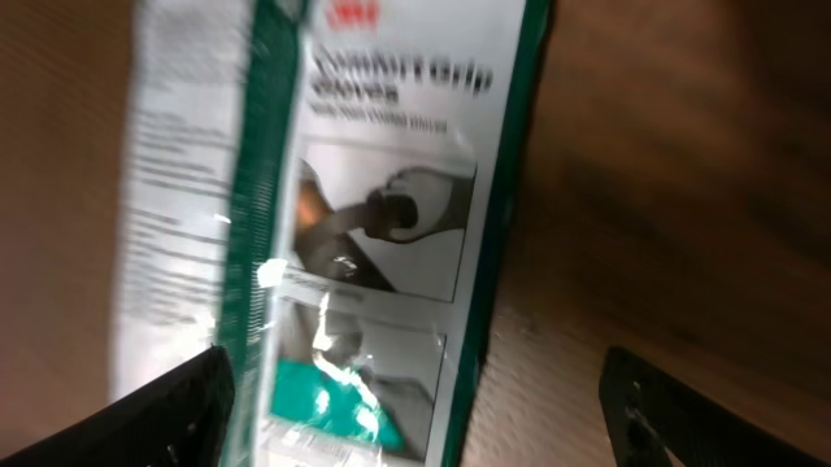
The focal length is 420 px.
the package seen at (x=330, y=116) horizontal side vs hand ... left
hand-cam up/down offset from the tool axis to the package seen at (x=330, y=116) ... up 5.0 centimeters
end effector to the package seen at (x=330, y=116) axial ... 5.7 centimeters
